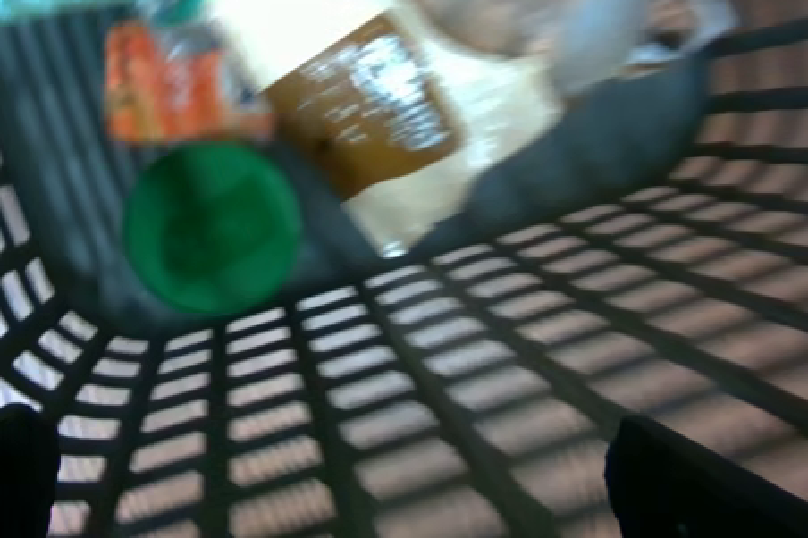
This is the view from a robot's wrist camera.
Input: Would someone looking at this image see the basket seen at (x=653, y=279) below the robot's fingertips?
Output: No.
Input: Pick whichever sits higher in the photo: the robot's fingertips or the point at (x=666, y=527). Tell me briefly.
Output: In the photo, the robot's fingertips appear higher than the point at (x=666, y=527).
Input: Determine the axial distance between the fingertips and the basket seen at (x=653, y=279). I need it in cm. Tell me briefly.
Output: It's 12.1cm.
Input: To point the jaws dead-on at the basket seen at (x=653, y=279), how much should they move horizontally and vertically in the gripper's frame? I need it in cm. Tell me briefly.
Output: Shift 12.5cm right and 4.0cm down.
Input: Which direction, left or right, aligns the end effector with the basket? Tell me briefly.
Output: It's right for the basket.
